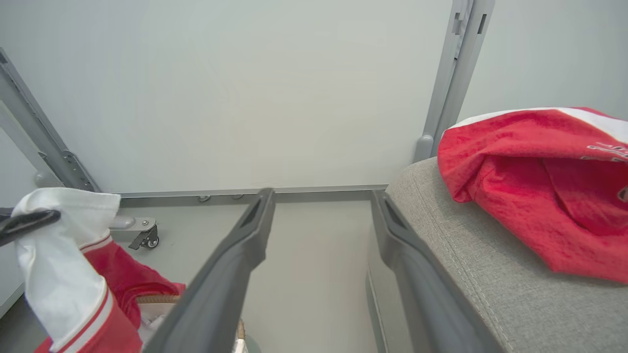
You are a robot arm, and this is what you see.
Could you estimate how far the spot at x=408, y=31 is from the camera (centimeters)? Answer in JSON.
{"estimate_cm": 47.8}
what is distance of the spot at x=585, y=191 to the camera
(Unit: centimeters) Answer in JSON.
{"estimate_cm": 17.2}
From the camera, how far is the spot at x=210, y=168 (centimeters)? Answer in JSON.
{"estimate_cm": 67.3}
